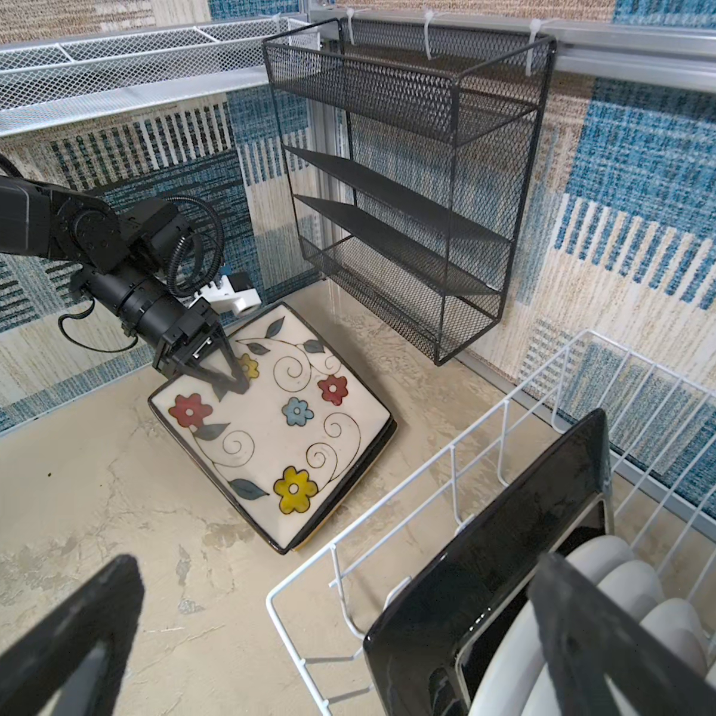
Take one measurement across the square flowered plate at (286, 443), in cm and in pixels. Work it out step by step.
Actual size: about 21.7 cm
Edge pixels: (213, 481), (342, 362)
Apparent size = sqrt((342 - 213)^2 + (481 - 362)^2) = 176 px
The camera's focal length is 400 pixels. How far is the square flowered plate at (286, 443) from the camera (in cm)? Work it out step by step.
Distance from the camera = focal length * actual size / apparent size = 400 * 21.7 / 176 = 49.3 cm
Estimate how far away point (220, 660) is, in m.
0.378
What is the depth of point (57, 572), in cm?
44.3
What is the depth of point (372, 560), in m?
0.434
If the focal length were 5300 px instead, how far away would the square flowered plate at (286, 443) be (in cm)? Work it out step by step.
Distance from the camera = focal length * actual size / apparent size = 5300 * 21.7 / 176 = 653.5 cm
